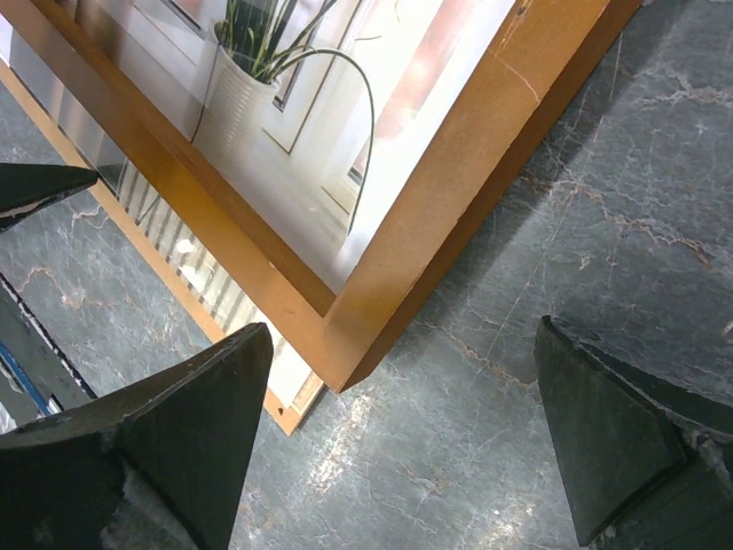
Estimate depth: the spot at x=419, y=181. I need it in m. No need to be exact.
0.14 m.

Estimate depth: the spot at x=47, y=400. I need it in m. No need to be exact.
0.40 m.

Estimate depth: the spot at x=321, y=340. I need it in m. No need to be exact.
0.18 m.

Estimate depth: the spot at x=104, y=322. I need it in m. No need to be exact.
0.32 m.

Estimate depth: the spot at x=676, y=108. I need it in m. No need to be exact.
0.12 m.

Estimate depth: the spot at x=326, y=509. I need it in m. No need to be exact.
0.23 m.

